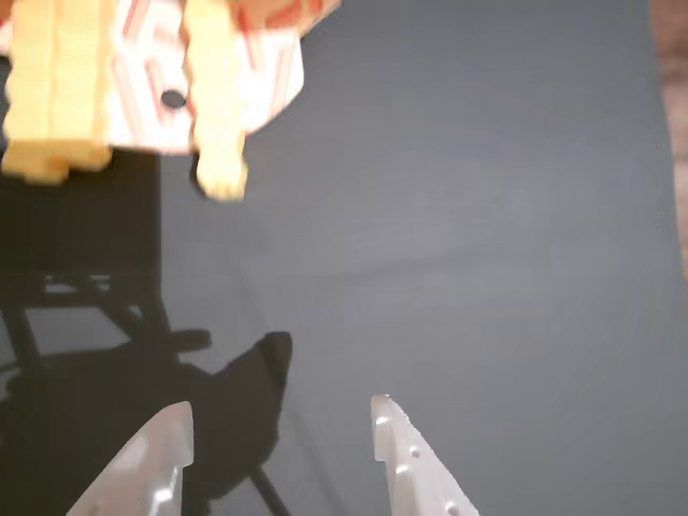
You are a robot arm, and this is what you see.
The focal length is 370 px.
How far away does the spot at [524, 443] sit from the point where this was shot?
That's 164mm.
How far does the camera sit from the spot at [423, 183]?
154mm or so.
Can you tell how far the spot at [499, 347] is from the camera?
About 161mm from the camera.
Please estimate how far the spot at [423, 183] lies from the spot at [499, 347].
Around 78mm.
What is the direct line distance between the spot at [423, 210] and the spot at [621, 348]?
About 110mm.
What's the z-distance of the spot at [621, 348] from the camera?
Looks like 166mm.
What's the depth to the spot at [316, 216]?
Maybe 150mm.
